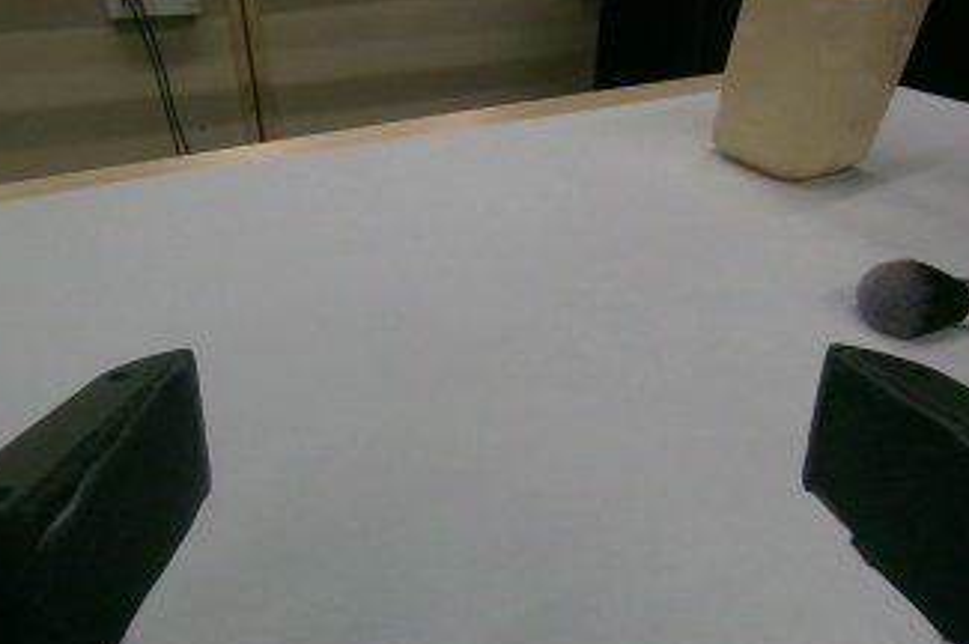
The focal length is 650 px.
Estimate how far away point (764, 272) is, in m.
0.322
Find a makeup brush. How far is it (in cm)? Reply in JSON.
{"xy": [913, 299], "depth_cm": 26.7}
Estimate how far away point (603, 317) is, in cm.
28.9
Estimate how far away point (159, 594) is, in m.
0.179
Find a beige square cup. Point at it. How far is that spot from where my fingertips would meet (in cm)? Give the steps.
Where the fingertips would meet: pixel (497, 374), depth ≈ 11.4 cm
Beige square cup: pixel (824, 31), depth ≈ 36.0 cm
Ahead = object depth - fingertip depth = 36.0 - 11.4 = 24.6 cm
Right of the fingertips ≈ 20.5 cm
Down from the fingertips ≈ -17.6 cm
Distance = √(ahead² + right² + down²) = √(24.6² + 20.5² + (-17.6)²) = 36.5 cm
